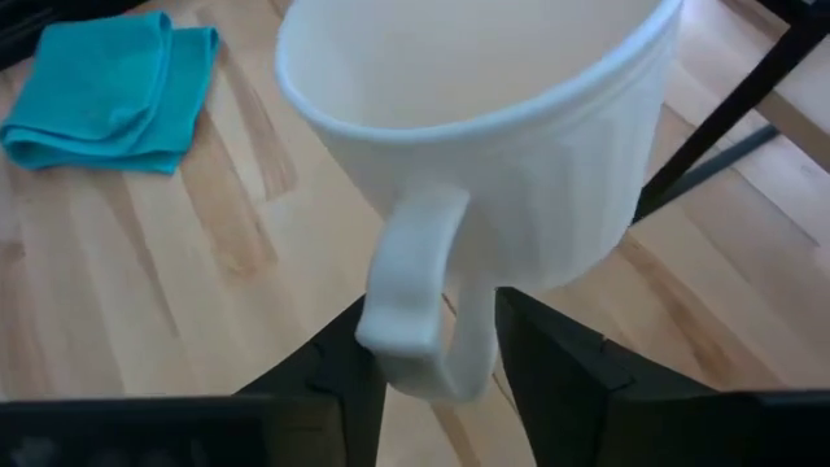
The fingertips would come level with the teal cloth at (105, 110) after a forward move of 28.0cm.
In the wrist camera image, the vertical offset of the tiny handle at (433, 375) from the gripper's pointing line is 0.2cm down.
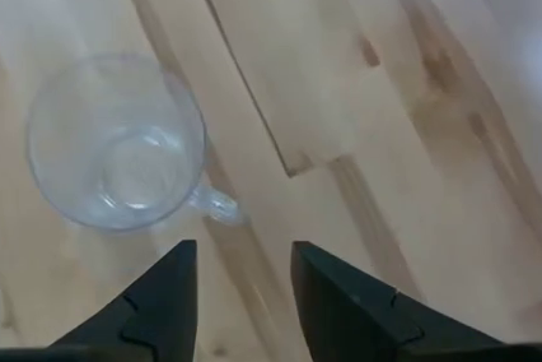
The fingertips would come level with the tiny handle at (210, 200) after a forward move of 13.4cm.
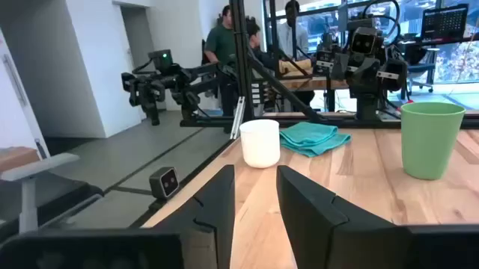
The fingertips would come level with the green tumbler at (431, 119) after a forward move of 26.8cm.
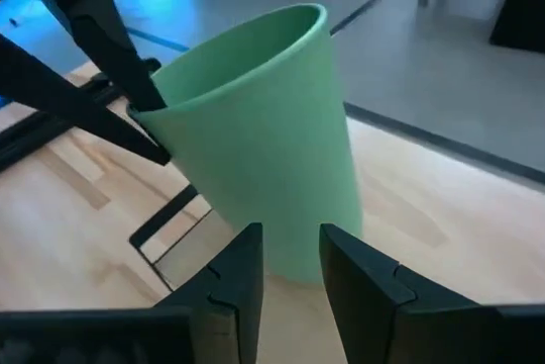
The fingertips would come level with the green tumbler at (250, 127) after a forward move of 1.0cm.
